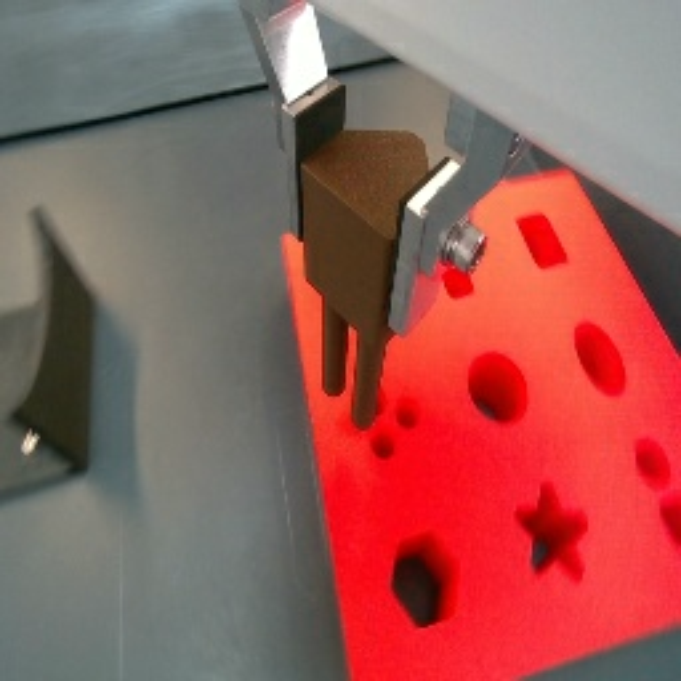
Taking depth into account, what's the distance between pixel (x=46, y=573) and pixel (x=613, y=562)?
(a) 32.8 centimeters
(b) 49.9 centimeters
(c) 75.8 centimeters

(a)

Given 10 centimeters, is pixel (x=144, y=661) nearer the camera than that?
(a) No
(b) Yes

(a)

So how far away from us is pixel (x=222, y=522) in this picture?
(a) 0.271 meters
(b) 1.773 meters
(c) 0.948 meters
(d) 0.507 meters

(a)

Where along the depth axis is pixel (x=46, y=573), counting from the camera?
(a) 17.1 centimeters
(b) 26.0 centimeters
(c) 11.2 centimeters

(b)

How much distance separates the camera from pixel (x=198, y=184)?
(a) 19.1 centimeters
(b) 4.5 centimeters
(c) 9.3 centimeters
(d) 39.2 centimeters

(d)

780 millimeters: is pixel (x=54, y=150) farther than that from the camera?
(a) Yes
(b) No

(b)

